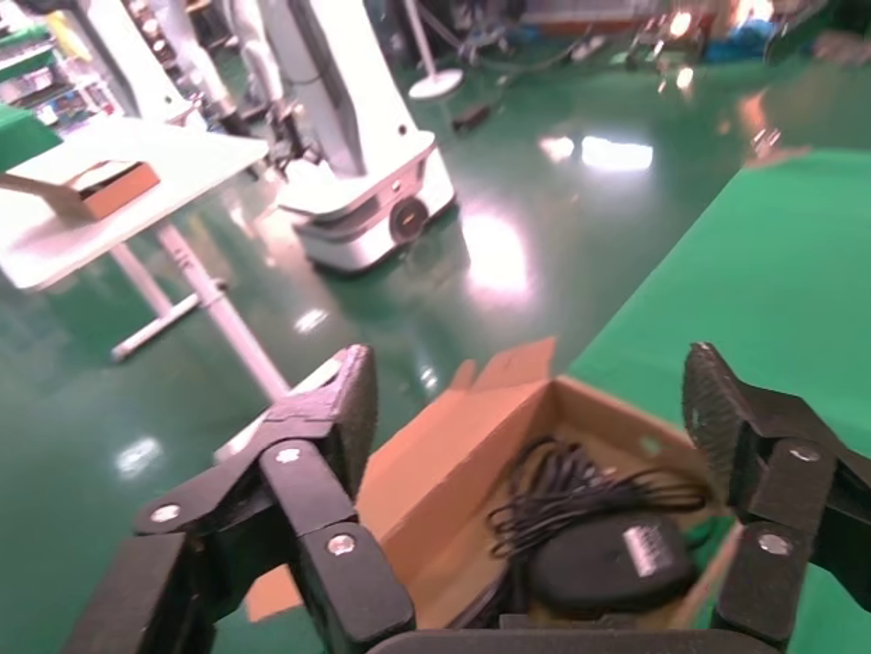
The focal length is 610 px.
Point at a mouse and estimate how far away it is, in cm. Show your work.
Pixel: (608, 563)
Opposite edges: (530, 573), (692, 557)
Span in pixels = √((692 - 530)² + (573 - 557)²) = 163 px
True span ≈ 10.5 cm
Distance from the camera = focal length × true span / span in pixels = 610 × 10.5 / 163 = 39.3 cm
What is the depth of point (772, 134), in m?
2.34
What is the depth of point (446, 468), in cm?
45.1
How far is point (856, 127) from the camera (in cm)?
222.0
